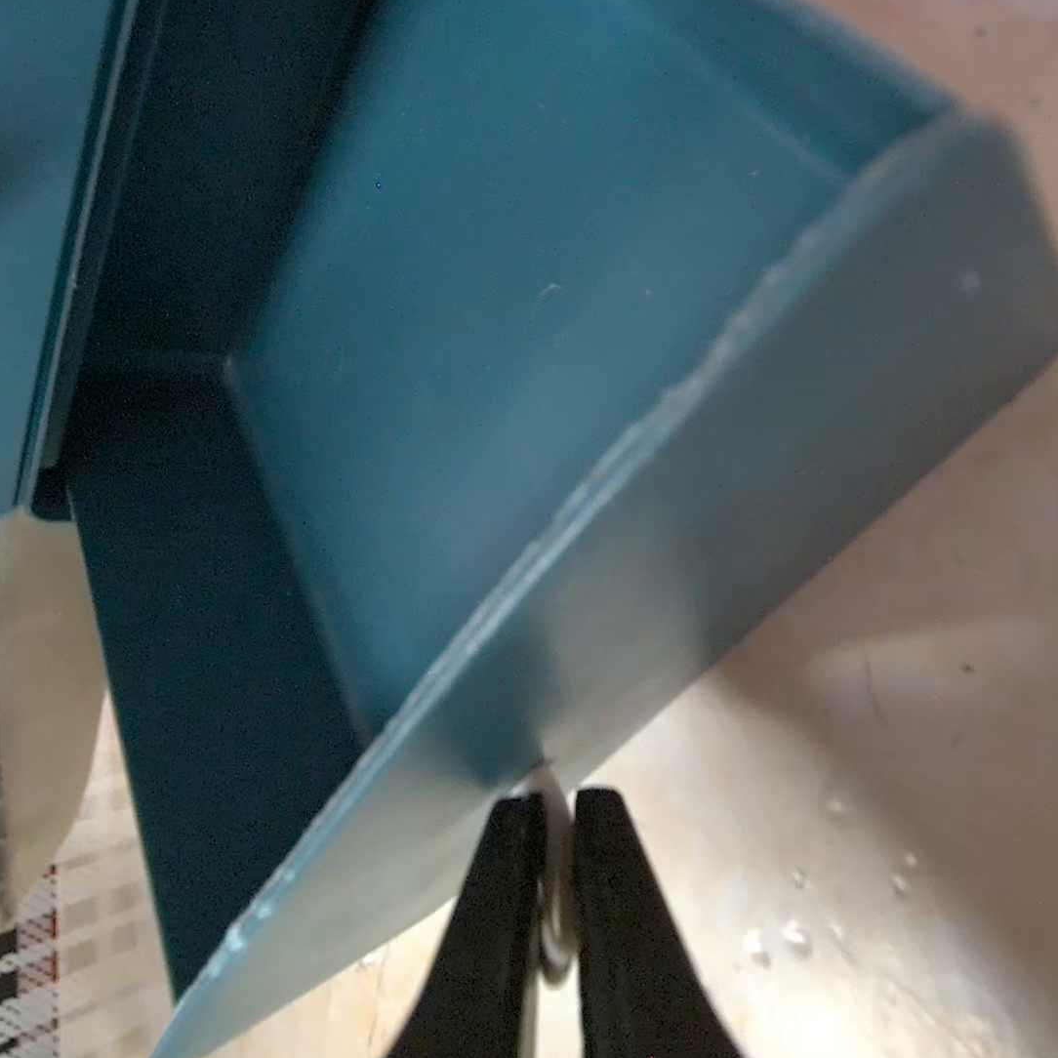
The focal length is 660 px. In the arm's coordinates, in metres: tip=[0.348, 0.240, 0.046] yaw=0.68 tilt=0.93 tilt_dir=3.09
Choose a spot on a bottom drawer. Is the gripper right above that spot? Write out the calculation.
Bottom drawer: at (521, 304)
Spot straight below the gripper: (691, 785)
Error right in the image ~ -0.022 m
Error up in the image ~ 0.084 m
Image right, in the arm's axes = (cos(yaw), sin(yaw)) = (cos(0.68), sin(0.68)) = (0.778, 0.629)
Image up, in the arm's axes = (-sin(yaw), cos(yaw)) = (-0.629, 0.778)
Move = error right * image right + error up * image up = -0.022 * (0.778, 0.629) + 0.084 * (-0.629, 0.778) = (-0.070, 0.052) m
New position = tip + move = (0.348, 0.240) + (-0.070, 0.052) = (0.278, 0.292) m
Distance to move = sqrt((-0.070)**2 + 0.052**2) = 0.087 m
Lined up (within 0.02 m)? 0.087 >= 0.02, so no
